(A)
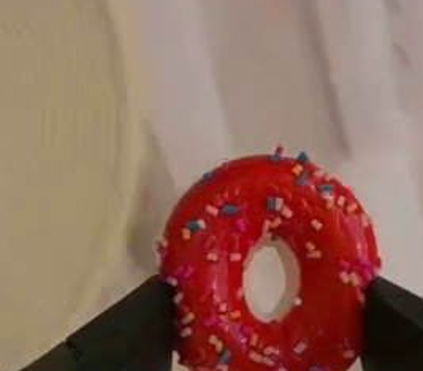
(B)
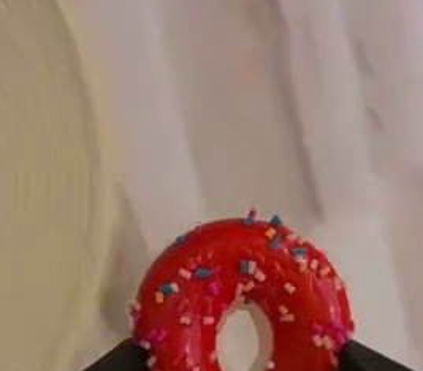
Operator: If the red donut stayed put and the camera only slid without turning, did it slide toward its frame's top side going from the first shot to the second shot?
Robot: Yes
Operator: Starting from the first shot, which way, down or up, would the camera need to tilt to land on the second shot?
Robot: Up
